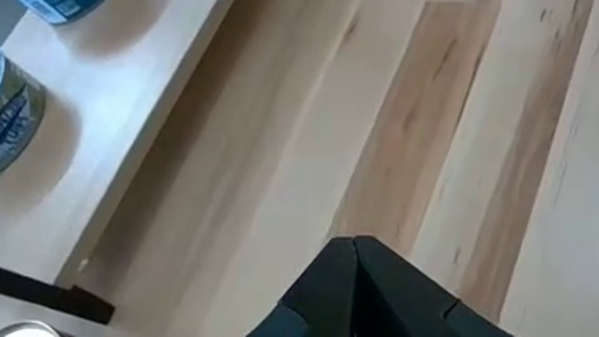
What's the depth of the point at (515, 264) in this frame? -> 21.3 centimetres.
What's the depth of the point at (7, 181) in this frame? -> 32.0 centimetres.
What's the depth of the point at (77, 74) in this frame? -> 34.3 centimetres.
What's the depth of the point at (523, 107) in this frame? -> 24.4 centimetres.
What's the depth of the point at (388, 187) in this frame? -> 25.5 centimetres.
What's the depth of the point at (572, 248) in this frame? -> 20.6 centimetres.
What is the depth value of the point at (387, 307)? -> 7.5 centimetres.
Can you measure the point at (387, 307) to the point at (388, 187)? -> 18.3 centimetres.
